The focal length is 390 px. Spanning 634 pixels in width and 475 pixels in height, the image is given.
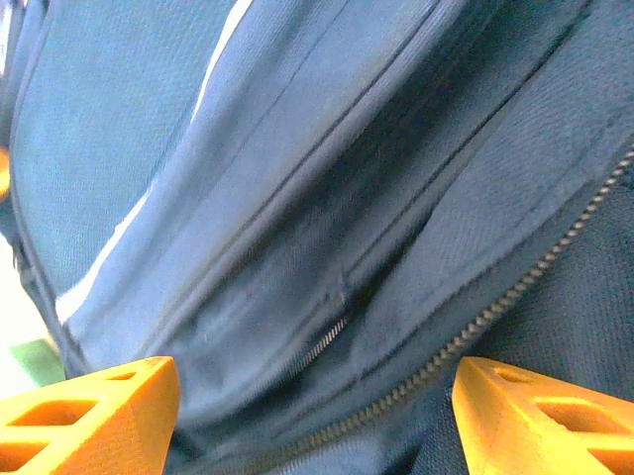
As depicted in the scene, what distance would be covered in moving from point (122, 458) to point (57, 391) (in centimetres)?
1.8

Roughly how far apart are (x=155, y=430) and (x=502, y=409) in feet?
0.232

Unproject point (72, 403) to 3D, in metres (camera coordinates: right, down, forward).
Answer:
(-0.046, 0.031, 0.072)

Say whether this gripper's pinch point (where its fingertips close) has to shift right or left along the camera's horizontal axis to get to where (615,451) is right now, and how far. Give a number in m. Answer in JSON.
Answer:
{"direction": "right", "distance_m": 0.044}

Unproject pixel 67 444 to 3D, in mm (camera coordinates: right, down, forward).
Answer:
(-37, 31, 57)

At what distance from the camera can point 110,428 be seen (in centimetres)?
6.5

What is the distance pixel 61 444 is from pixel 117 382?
2.0 cm

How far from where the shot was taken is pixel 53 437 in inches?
2.32

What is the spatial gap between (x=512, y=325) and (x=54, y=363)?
33.2cm

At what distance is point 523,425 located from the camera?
6.5cm

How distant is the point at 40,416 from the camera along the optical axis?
0.226 ft

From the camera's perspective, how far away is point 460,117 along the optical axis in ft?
0.298

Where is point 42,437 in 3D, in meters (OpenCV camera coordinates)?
(-0.043, 0.031, 0.059)

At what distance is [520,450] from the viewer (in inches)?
2.59

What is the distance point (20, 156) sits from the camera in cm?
21.3

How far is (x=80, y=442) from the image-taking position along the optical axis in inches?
2.28

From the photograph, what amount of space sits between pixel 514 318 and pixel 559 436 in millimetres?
38

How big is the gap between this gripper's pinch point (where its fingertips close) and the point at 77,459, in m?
0.052

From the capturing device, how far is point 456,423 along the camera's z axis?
3.84 inches
